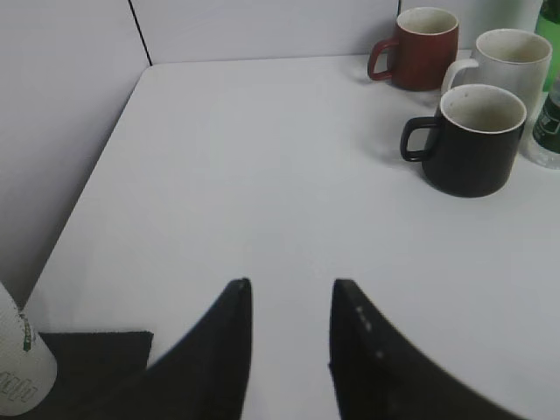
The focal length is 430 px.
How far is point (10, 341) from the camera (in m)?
0.293
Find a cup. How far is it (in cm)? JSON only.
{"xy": [467, 157], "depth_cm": 41.7}
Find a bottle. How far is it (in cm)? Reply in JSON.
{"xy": [28, 363], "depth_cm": 31.2}
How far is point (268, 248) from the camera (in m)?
0.428
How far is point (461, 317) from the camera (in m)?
0.363
